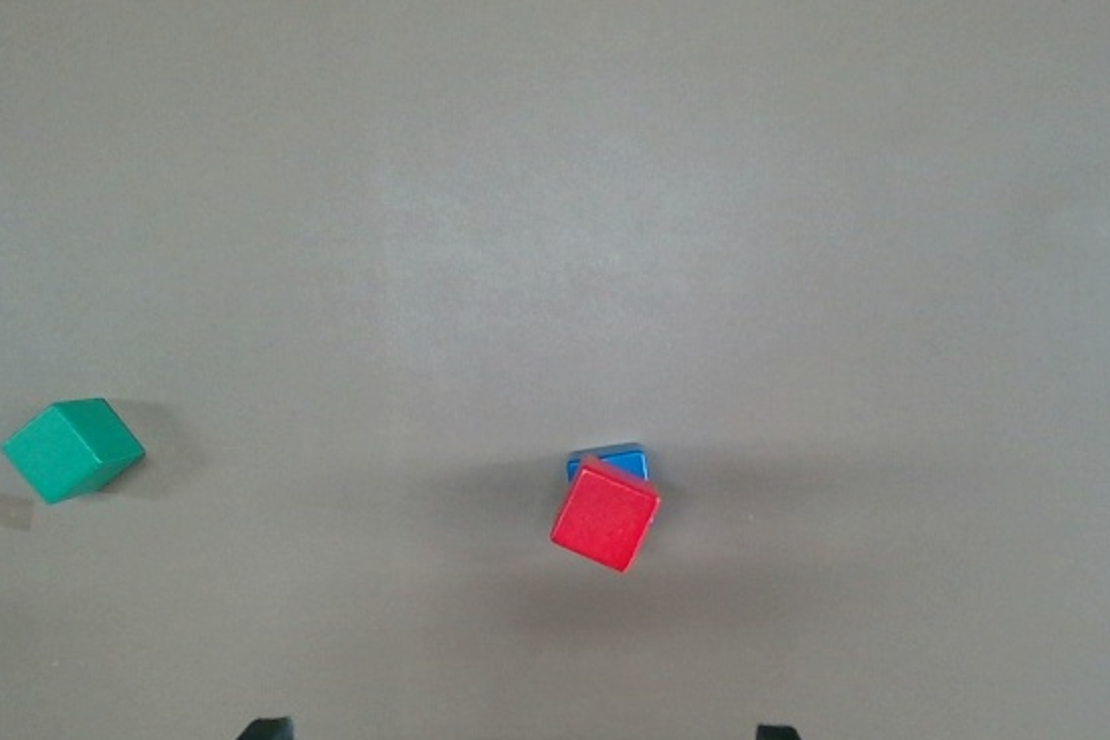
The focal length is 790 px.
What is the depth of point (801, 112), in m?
0.506
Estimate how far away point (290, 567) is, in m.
0.558
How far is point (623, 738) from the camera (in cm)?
57.1
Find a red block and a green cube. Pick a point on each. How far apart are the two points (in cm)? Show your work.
Red block: at (607, 512), depth ≈ 44.6 cm
Green cube: at (77, 443), depth ≈ 49.9 cm
Gap in the image plane ≈ 34.1 cm
Depth gap = 49.9 − 44.6 = 5.3 cm
Straight-line distance = √(gap in the image plane² + depth gap²) = √(34.1² + 5.3²) = 34.5 cm
